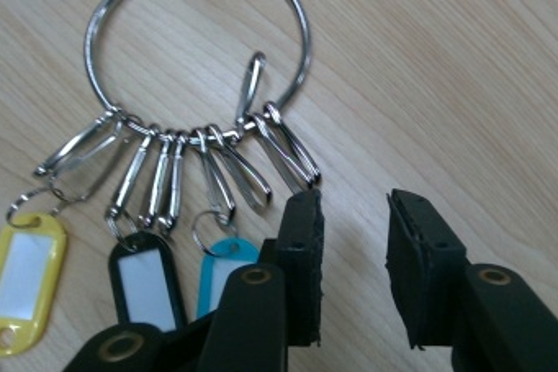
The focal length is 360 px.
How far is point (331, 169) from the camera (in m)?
0.141
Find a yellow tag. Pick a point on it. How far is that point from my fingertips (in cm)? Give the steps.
Where the fingertips would meet: at (353, 217), depth ~ 11.2 cm
Yellow tag: at (30, 248), depth ~ 12.0 cm
Ahead = object depth - fingertip depth = 12.0 - 11.2 = 0.8 cm
Right of the fingertips ~ -10.9 cm
Down from the fingertips ~ 1.1 cm
Straight-line distance = sqrt(ahead**2 + right**2 + down**2) = sqrt(0.8**2 + (-10.9)**2 + 1.1**2) = 11.0 cm
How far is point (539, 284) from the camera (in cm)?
14.1
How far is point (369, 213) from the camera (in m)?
0.139
